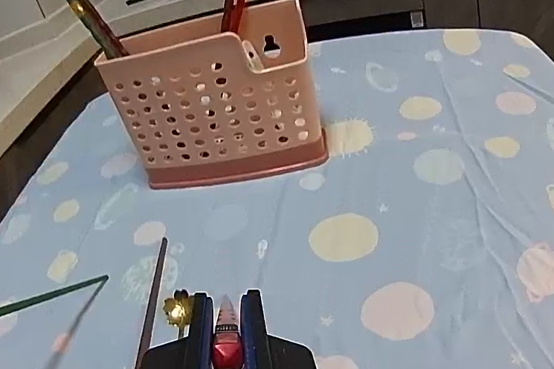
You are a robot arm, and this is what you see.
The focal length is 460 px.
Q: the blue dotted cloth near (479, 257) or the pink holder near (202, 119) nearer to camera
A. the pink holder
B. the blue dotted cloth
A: B.
